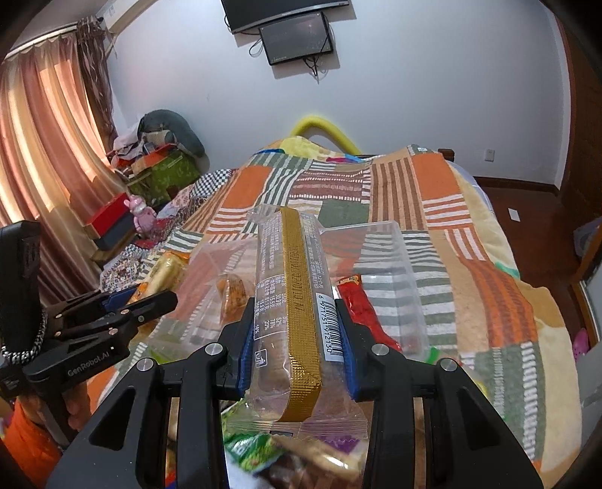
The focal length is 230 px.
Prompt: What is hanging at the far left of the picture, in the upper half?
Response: It is a striped curtain in brown and peach tones.

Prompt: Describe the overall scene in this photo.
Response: A black gripper holds up a clear-wrapped package in a bedroom, with a clear plastic container and other packaged items around it. Behind it is a bed with a colourful patchwork-patterned cover, with a pile of belongings and striped curtains to the left. Dark screens are mounted on the pale wall at the back.

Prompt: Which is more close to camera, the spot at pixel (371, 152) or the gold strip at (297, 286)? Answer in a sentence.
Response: Comparing the spot at pixel (371, 152) and the gold strip at (297, 286), the smaller distance from the camera belongs to the gold strip at (297, 286).

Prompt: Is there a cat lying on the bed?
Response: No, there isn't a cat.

